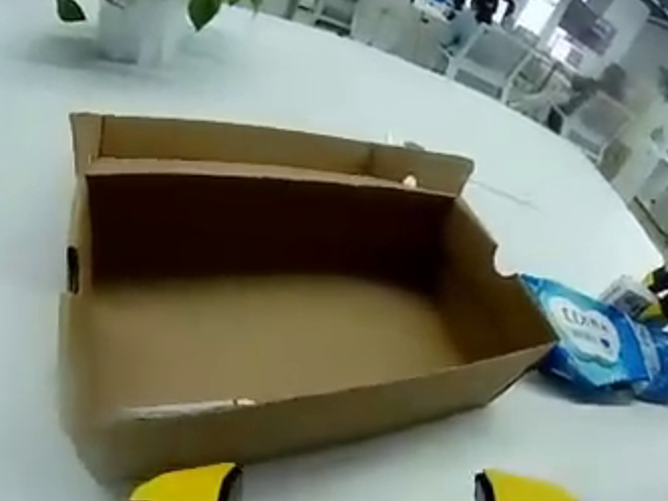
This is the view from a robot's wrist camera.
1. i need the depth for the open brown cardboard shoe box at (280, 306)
roughly 12.4 inches
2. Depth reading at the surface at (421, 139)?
roughly 26.1 inches
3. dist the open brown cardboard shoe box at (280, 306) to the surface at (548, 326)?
roughly 7.7 inches
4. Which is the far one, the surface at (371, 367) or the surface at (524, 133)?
the surface at (524, 133)
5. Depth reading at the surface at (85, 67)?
roughly 19.9 inches
